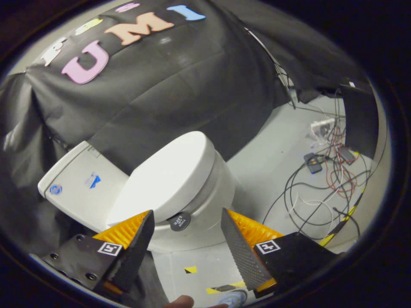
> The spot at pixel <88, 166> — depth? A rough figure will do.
Its depth is about 42cm.
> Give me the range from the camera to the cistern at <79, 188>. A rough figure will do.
That's 33cm.
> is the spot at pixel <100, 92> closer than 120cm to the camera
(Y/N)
Y.
